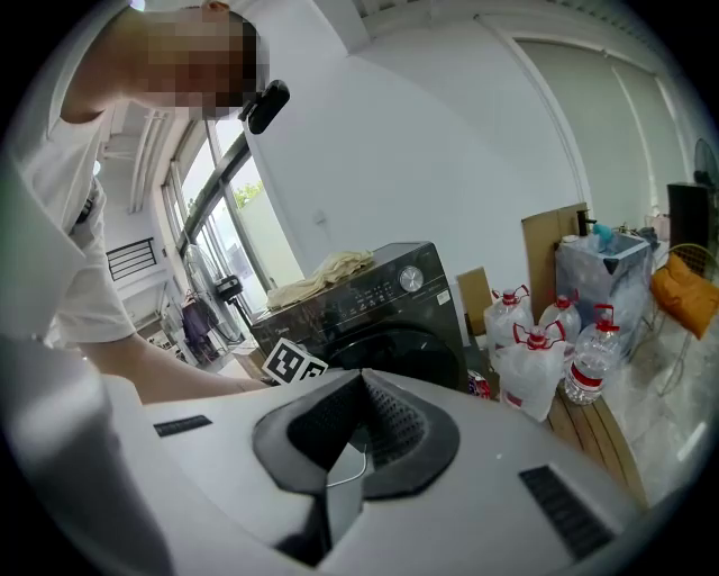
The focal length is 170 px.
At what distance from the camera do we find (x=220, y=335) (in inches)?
118.48

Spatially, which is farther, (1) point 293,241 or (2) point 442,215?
(1) point 293,241

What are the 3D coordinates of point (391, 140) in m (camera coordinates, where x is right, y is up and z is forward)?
(0.186, 0.963, 0.899)

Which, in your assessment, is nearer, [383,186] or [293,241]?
[383,186]

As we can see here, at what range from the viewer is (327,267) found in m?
0.500

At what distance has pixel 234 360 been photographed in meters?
2.503

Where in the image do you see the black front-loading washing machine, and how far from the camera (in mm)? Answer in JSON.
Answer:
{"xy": [388, 304], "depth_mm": 448}

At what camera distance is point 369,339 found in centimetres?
45.0

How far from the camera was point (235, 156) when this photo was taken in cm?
146.9

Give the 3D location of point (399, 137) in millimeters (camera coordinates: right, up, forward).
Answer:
(236, 970, 881)

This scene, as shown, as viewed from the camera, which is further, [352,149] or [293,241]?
[293,241]

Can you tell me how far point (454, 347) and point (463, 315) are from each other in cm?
72.1

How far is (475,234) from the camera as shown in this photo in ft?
3.205

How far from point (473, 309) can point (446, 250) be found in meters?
0.482

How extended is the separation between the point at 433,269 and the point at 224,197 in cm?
274.4

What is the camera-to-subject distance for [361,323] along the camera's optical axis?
454mm

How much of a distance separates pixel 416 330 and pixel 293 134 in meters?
1.628

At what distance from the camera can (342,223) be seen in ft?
4.013
